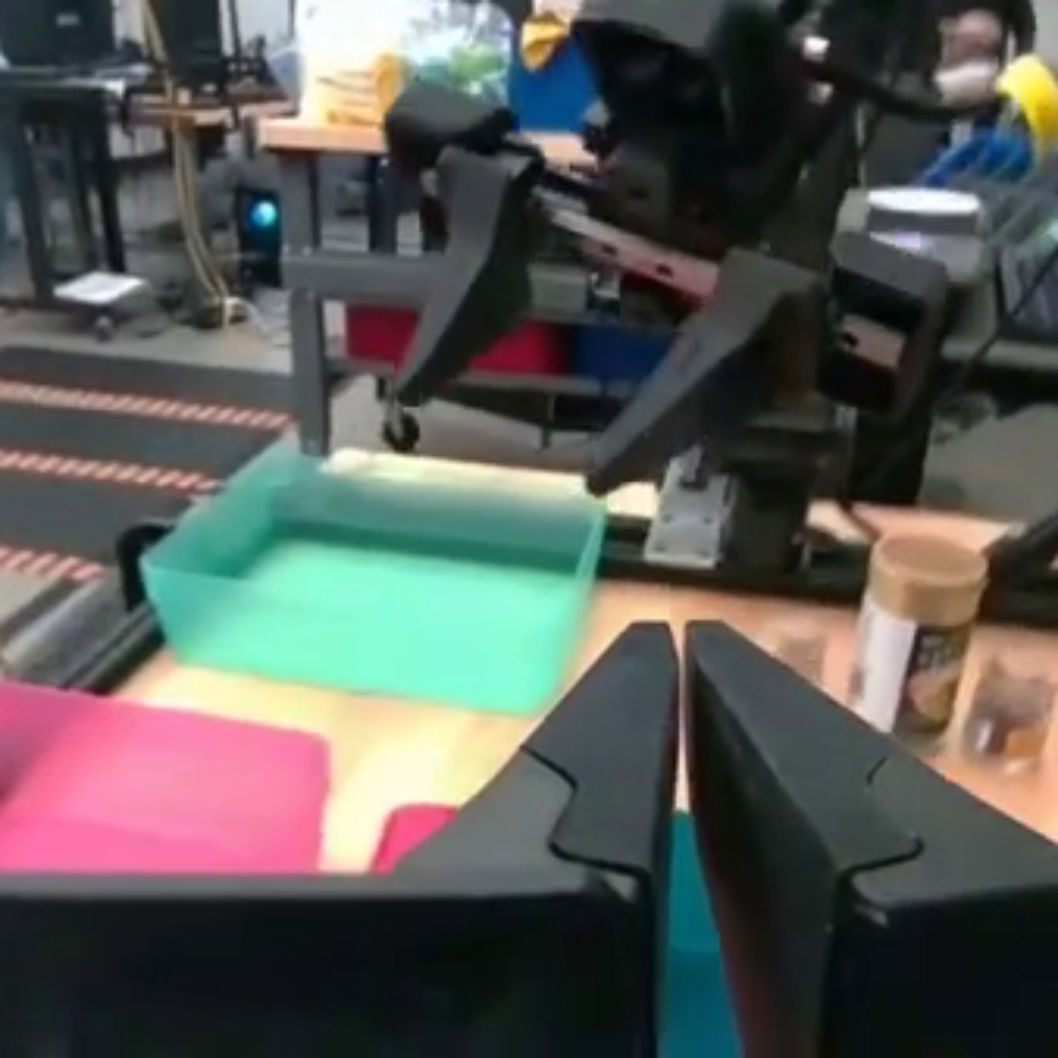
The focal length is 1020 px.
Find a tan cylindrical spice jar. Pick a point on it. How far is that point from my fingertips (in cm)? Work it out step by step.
Where the fingertips would meet: at (672, 682), depth ≈ 11.0 cm
Tan cylindrical spice jar: at (928, 574), depth ≈ 52.1 cm
Ahead = object depth − fingertip depth = 52.1 − 11.0 = 41.1 cm
Right of the fingertips ≈ 17.0 cm
Down from the fingertips ≈ 1.7 cm
Distance = √(ahead² + right² + down²) = √(41.1² + 17.0² + 1.7²) = 44.5 cm
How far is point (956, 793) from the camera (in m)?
0.068
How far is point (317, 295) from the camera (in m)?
2.462
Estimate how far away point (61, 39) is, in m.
3.959
